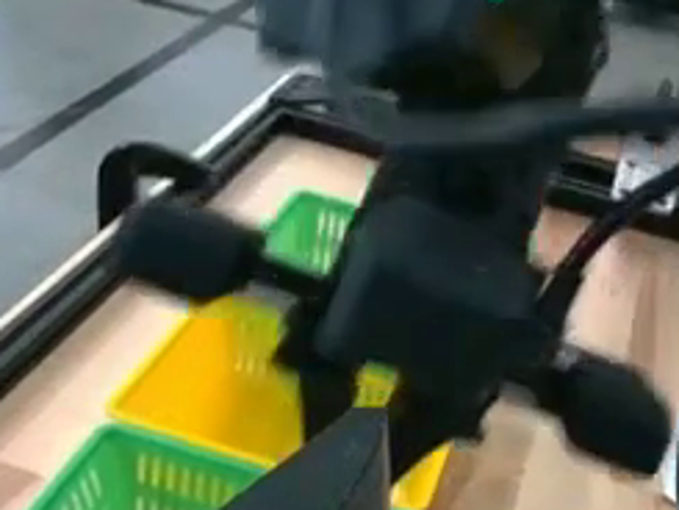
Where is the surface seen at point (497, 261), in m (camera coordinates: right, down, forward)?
(0.043, 0.002, 0.238)

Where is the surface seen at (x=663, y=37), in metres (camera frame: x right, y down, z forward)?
(1.253, -0.842, 3.363)

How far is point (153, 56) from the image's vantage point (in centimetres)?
294.0

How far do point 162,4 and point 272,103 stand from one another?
272.1 centimetres

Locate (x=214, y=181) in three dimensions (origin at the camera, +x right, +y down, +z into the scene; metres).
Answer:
(-0.087, -0.053, 0.673)

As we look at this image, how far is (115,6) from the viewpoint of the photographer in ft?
10.652

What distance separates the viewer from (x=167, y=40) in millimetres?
3053

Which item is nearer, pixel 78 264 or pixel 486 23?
pixel 486 23

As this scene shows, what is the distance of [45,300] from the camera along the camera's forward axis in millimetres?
540

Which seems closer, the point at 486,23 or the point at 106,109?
the point at 486,23

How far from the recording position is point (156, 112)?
263.5cm

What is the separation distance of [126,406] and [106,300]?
0.506ft

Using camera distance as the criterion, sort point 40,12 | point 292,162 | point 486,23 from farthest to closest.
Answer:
point 40,12 > point 292,162 > point 486,23

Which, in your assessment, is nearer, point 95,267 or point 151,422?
point 151,422

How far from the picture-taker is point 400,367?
0.236 metres

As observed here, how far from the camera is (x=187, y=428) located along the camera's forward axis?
47.2cm

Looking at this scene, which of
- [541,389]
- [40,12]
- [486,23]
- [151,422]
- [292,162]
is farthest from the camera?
[40,12]

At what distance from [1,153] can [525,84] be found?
2.315 m

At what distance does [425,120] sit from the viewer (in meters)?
0.252

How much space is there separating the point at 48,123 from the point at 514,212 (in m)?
2.438

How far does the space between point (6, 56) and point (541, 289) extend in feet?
9.375

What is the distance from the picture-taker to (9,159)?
2359 mm

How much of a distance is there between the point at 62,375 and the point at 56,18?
2851mm
